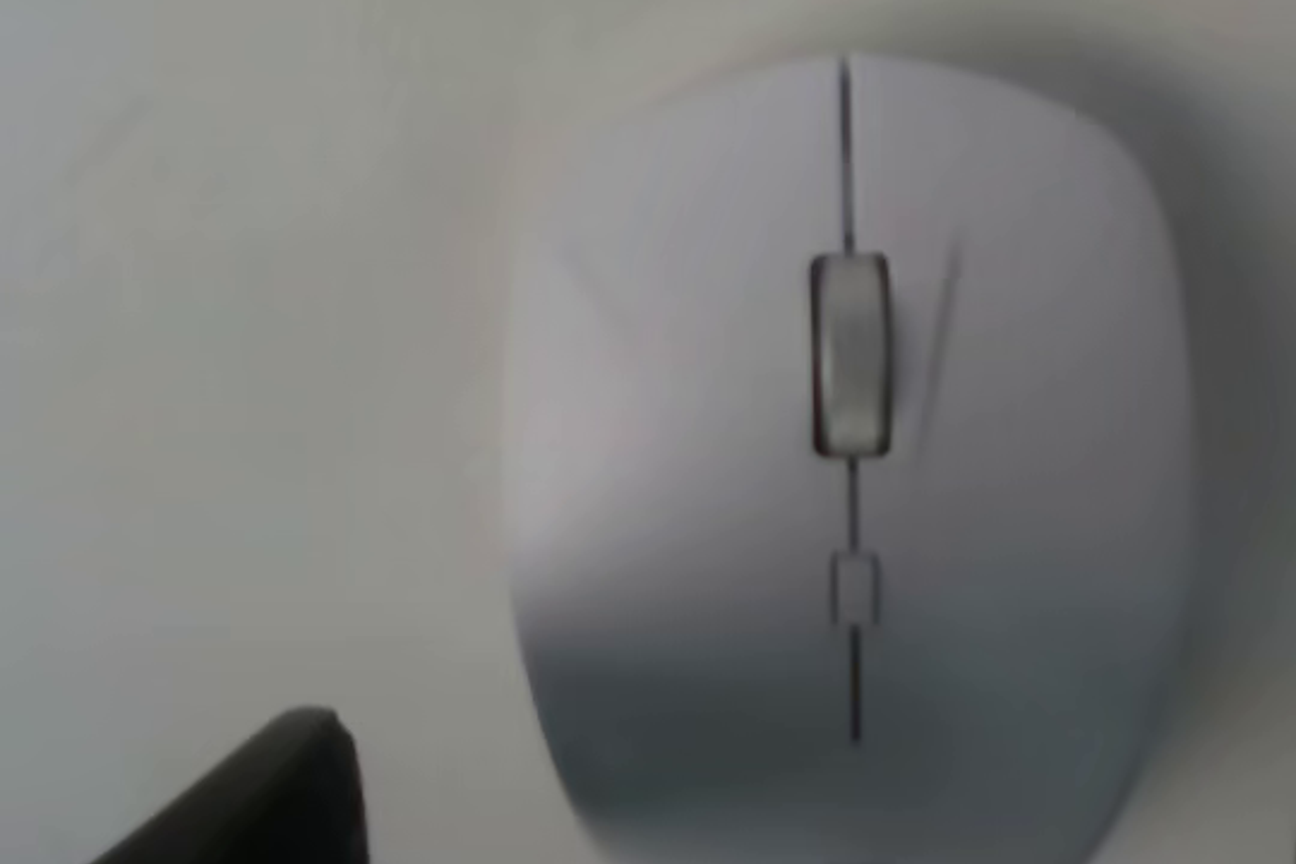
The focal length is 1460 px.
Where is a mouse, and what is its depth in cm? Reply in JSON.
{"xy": [850, 406], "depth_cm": 12.1}
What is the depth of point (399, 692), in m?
0.166
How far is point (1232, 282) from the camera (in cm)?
14.6
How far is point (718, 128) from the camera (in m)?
0.121
